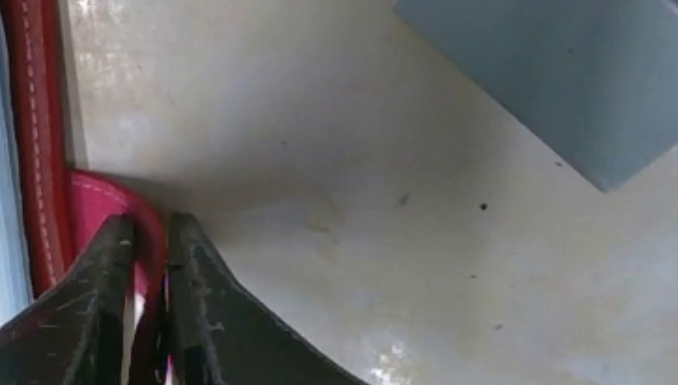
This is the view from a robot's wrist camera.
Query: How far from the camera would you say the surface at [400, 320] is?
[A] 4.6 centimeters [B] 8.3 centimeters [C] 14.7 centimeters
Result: [C]
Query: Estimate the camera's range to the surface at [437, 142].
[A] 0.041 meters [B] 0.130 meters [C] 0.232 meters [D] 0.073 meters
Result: [B]
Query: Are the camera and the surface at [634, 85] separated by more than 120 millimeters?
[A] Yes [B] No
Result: [B]
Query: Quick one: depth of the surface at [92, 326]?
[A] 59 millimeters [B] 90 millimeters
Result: [B]
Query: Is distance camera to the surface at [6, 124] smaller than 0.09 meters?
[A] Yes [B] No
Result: [B]
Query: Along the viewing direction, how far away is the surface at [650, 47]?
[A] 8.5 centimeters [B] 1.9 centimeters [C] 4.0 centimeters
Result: [A]
